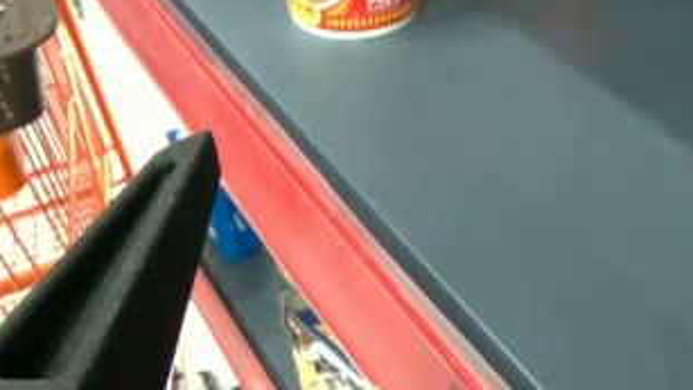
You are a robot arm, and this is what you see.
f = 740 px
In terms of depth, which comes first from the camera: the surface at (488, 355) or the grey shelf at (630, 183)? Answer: The surface at (488, 355).
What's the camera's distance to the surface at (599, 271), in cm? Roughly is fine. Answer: ~26 centimeters.
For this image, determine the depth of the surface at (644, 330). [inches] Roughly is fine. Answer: ~10 inches.
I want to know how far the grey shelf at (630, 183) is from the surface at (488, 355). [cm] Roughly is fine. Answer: ~10 centimeters.
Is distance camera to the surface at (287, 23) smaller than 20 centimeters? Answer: Nope.
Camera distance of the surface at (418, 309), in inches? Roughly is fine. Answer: ~10 inches.
